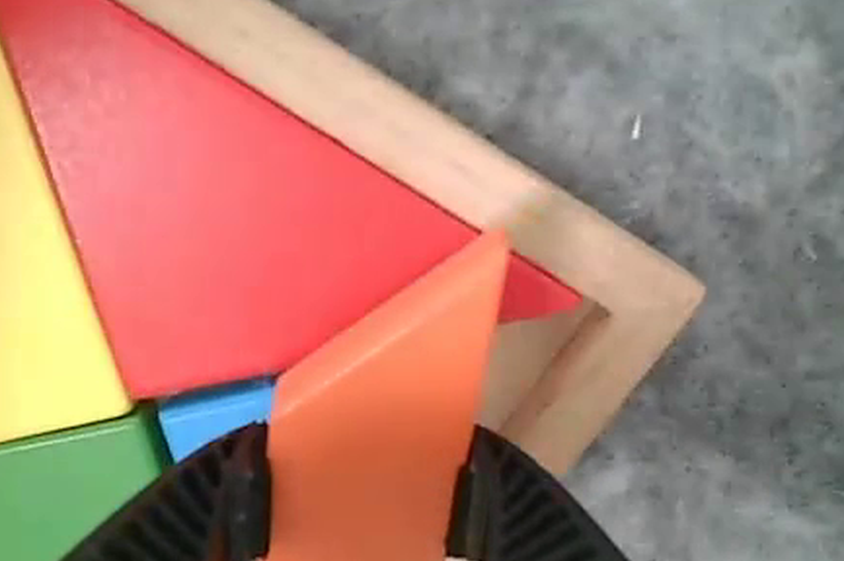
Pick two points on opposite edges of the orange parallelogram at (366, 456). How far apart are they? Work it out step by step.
Real size ≈ 2.6 cm
Edges: (269, 434), (455, 477)
Size in pixels = √((455 - 269)² + (477 - 434)²) = 191 px
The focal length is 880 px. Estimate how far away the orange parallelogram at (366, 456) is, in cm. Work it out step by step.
Distance = focal length × real size / size in pixels = 880 × 2.6 / 191 = 12.0 cm
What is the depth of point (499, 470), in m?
0.11
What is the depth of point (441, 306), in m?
0.11
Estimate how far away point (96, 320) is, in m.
0.13
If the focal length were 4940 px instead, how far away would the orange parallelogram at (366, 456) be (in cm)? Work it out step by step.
Distance = focal length × real size / size in pixels = 4940 × 2.6 / 191 = 67.2 cm
